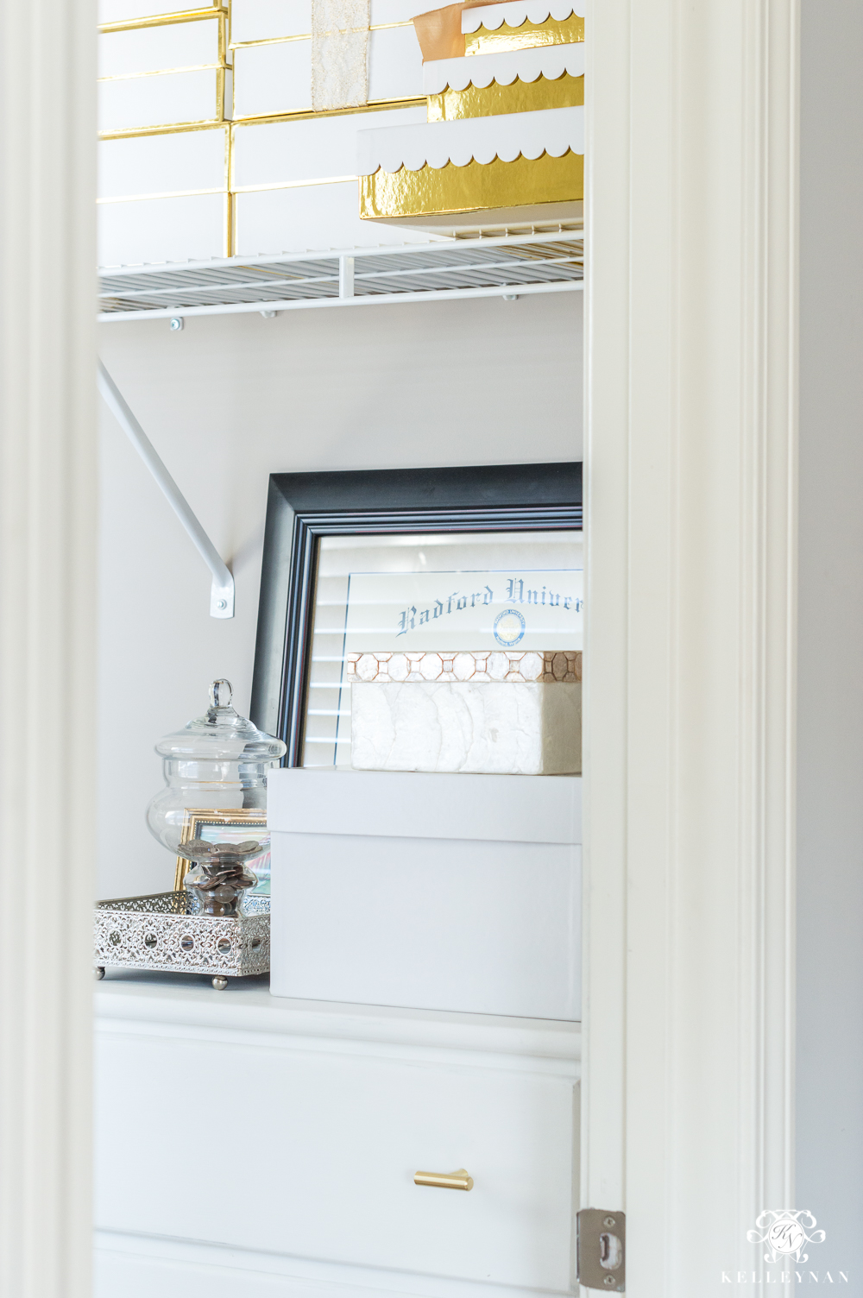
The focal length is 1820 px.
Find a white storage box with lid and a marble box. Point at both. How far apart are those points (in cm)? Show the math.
White storage box with lid: at (428, 891), depth ≈ 155.2 cm
Marble box: at (465, 713), depth ≈ 159.2 cm
Offset across the image ≈ 15.4 cm
Depth offset = 159.2 - 155.2 = 4.0 cm
Distance = √(offset across the image² + depth offset²) = √(15.4² + 4.0²) = 15.9 cm
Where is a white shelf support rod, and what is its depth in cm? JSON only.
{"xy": [172, 494], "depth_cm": 195.5}
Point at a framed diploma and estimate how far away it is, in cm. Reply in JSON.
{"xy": [409, 587], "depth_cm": 190.8}
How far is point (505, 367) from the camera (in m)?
1.935
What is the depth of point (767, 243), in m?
1.312
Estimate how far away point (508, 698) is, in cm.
158.5
